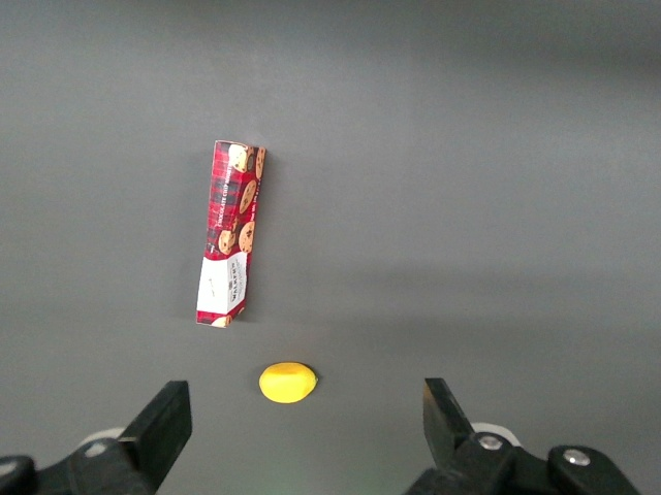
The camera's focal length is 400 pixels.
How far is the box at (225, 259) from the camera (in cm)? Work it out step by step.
Real span ≈ 22.7 cm
Endpoints: (216, 326), (241, 143)
Span in pixels = √((241 - 216)² + (326 - 143)²) = 185 px
Distance = focal length · real span / span in pixels = 400 · 22.7 / 185 = 49.1 cm
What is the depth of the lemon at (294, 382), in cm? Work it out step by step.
Real span ≈ 8.1 cm
Endpoints: (259, 382), (316, 382)
Span in pixels = 316 - 259 = 57 px
Distance = focal length · real span / span in pixels = 400 · 8.1 / 57 = 56.8 cm
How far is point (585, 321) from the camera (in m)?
0.60
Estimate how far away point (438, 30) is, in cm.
50.2
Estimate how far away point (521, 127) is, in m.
0.53
